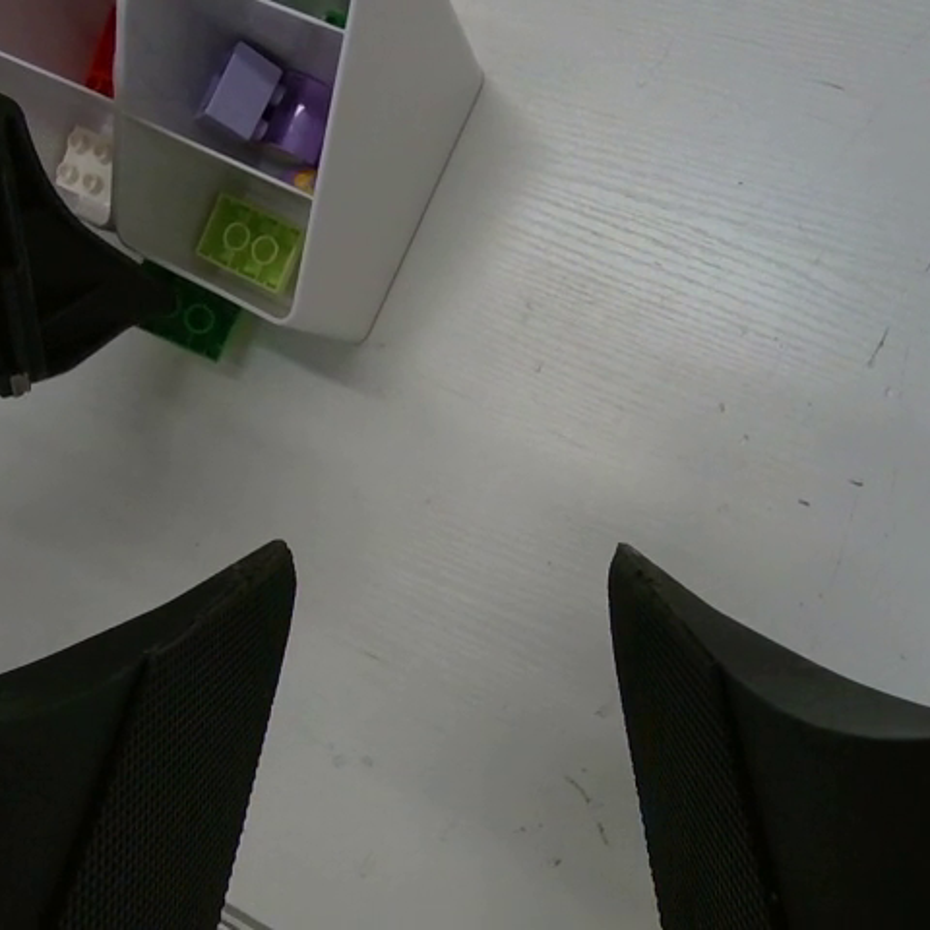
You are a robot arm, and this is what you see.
**Question:** I need to know whether the green lego at (245,241) is less than 17 in from the hand's fingertips.
**Answer:** Yes.

